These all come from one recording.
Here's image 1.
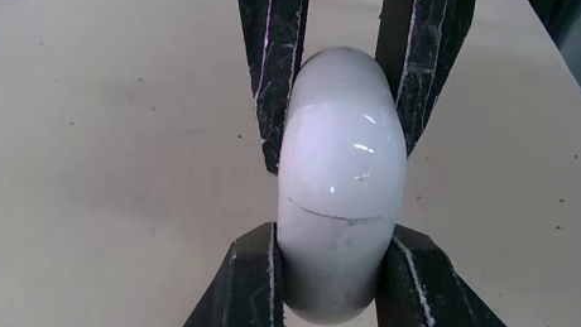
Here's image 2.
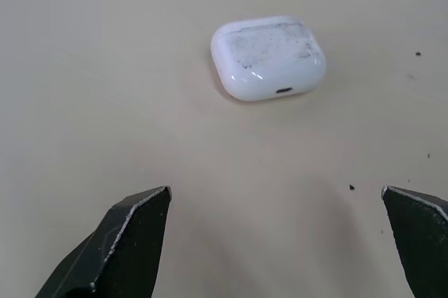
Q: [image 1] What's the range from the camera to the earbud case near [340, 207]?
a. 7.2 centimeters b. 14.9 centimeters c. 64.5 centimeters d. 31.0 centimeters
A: a.
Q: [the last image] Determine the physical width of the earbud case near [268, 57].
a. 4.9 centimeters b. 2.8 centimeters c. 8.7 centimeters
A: a.
